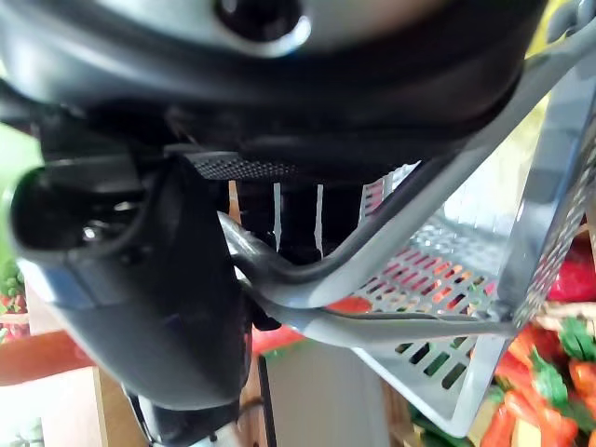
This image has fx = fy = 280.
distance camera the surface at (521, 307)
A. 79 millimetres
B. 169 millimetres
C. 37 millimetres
B
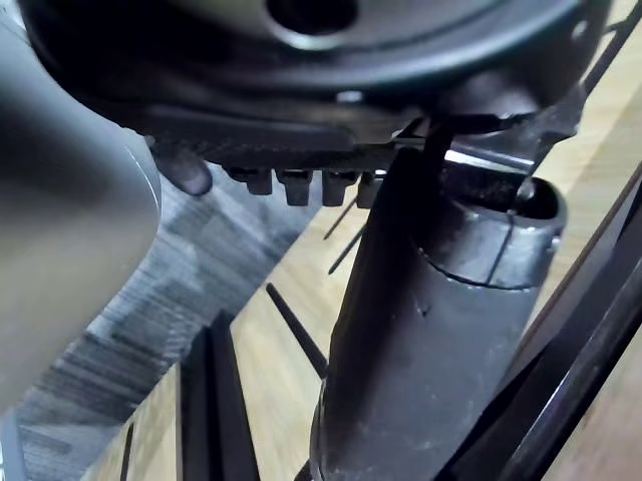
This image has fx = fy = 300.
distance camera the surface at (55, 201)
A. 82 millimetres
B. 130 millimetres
A
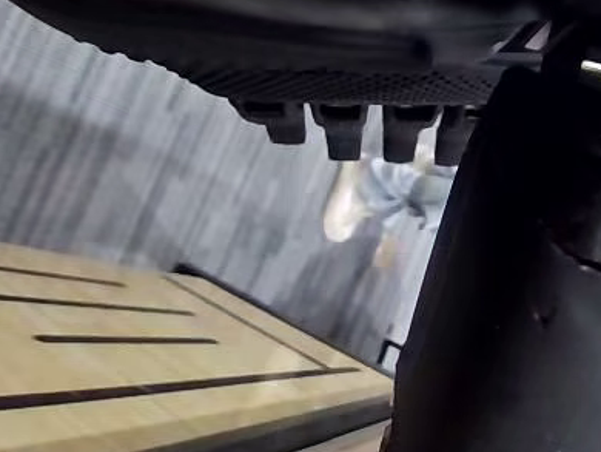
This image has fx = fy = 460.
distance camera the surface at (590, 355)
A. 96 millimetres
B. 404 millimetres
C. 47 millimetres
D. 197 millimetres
C
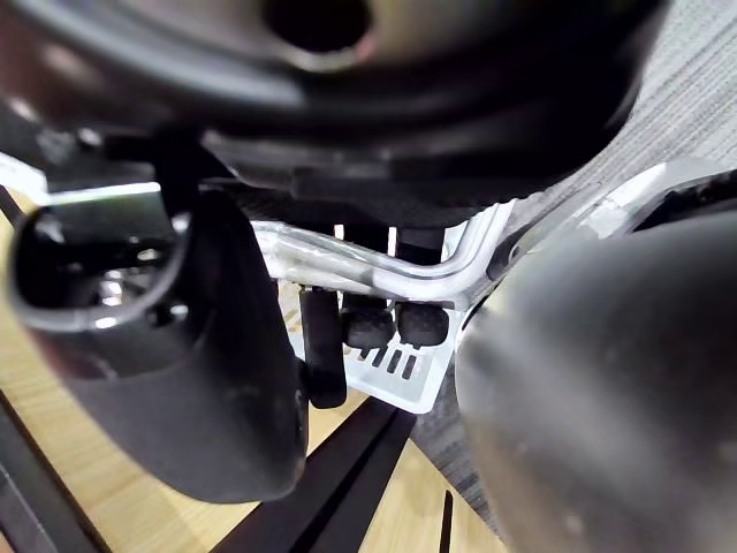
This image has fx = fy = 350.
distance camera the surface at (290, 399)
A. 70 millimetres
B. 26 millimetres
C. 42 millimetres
A
